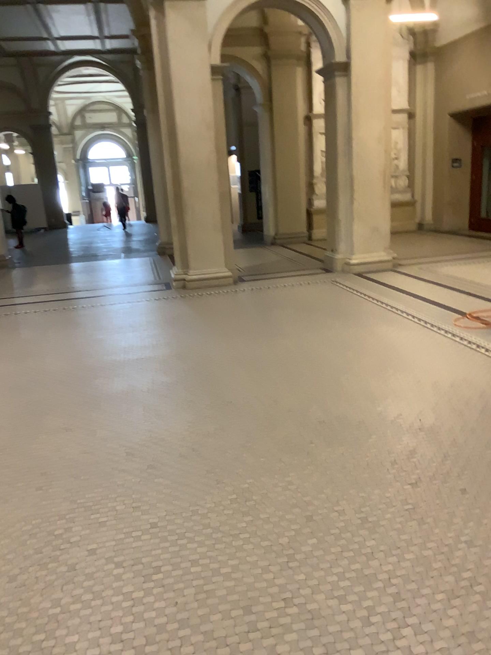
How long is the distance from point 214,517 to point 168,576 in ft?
1.37

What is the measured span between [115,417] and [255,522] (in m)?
1.60

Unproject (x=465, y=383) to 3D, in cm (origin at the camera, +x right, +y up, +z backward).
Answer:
(163, -47, -399)

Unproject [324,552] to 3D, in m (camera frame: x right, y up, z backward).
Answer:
(0.34, -0.98, -2.28)

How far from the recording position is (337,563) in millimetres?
2215

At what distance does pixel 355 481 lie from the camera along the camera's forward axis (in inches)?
111

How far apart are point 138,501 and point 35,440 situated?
1113 mm

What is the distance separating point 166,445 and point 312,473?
94 cm

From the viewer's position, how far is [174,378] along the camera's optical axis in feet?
14.6

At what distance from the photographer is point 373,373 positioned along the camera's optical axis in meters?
4.32

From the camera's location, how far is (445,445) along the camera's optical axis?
3119mm

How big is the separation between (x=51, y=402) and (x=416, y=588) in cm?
297

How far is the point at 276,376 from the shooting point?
4402 mm

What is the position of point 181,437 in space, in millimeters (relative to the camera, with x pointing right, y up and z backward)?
(-396, -739, -3424)

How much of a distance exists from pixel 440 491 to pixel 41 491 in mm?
2058

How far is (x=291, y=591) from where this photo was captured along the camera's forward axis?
208 cm

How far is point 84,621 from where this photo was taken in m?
2.00

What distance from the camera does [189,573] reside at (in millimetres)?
2209
